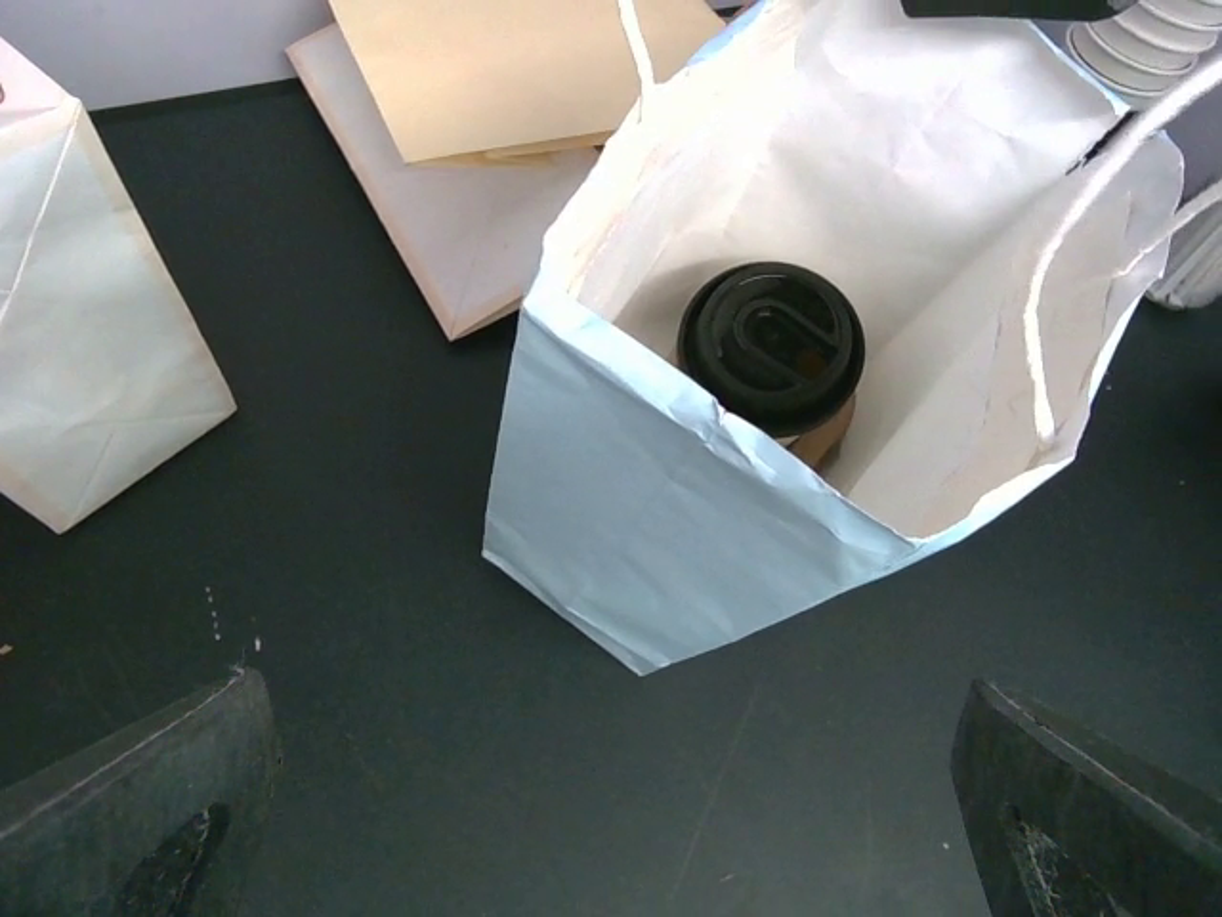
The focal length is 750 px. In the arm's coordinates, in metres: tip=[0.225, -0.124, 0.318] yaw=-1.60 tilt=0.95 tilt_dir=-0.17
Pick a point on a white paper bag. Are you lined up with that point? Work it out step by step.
White paper bag: at (111, 383)
Spot straight below the gripper: (507, 825)
Gap right in the image ≈ -0.203 m
Gap up in the image ≈ 0.183 m
Image right, in the arm's axes = (cos(yaw), sin(yaw)) = (cos(-1.60), sin(-1.60)) = (-0.029, -1.000)
Image up, in the arm's axes = (-sin(yaw), cos(yaw)) = (1.000, -0.029)
Move = gap right * image right + gap up * image up = -0.203 * (-0.029, -1.000) + 0.183 * (1.000, -0.029) = (0.189, 0.198) m
New position = tip + move = (0.225, -0.124) + (0.189, 0.198) = (0.414, 0.074) m
Distance to move = sqrt(0.189^2 + 0.198^2) = 0.274 m
Lined up (within 0.02 m)? 0.274 >= 0.02, so no
